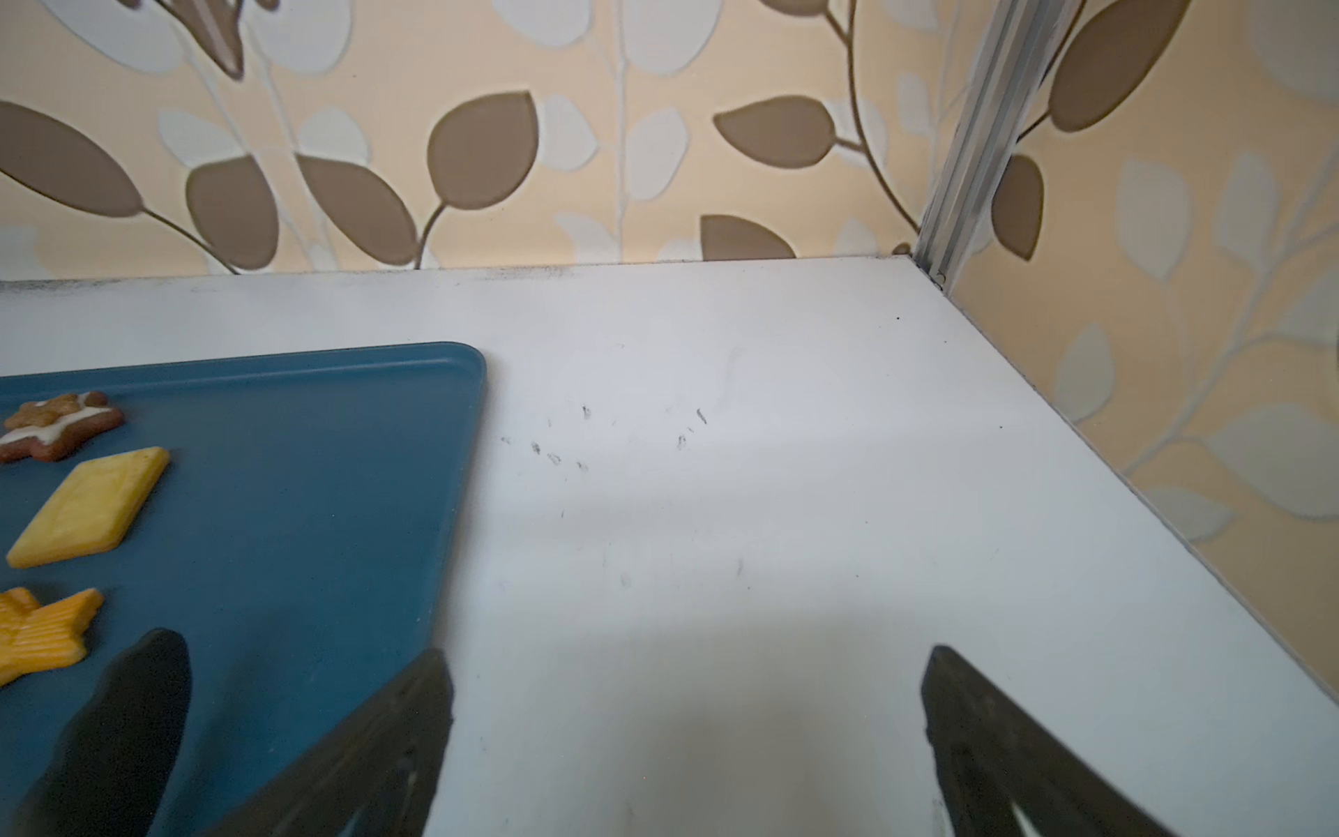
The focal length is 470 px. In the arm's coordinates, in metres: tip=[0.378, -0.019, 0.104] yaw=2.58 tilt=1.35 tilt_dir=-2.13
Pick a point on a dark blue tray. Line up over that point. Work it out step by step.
Dark blue tray: pixel (281, 553)
Going straight down, the gripper lands at: (679, 812)
Offset right in the picture ≈ -0.184 m
Offset up in the picture ≈ 0.085 m
Picture right, in the arm's axes = (cos(yaw), sin(yaw)) = (cos(2.58), sin(2.58)) = (-0.846, 0.533)
Picture up, in the arm's axes = (-sin(yaw), cos(yaw)) = (-0.533, -0.846)
Move = offset right × picture right + offset up × picture up = -0.184 × (-0.846, 0.533) + 0.085 × (-0.533, -0.846) = (0.110, -0.170) m
New position = tip + move = (0.378, -0.019) + (0.110, -0.170) = (0.488, -0.189) m
Distance to move = √(0.110² + (-0.170)²) = 0.202 m
Lined up already (within 0.02 m)? 0.202 ≥ 0.02, so no
